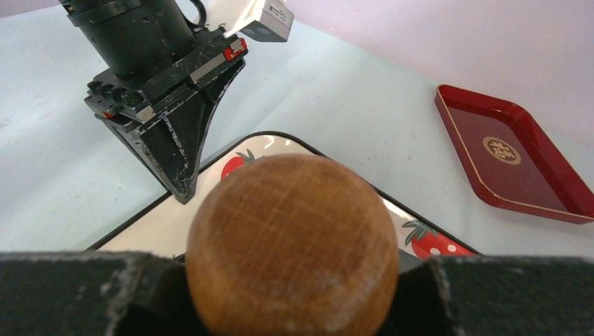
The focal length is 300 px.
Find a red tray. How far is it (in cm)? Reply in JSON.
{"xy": [522, 176], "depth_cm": 39.3}
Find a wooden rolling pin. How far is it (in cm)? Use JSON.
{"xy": [291, 255], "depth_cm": 5.7}
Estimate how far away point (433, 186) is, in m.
0.34
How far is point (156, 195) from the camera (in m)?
0.25
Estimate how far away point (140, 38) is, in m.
0.17
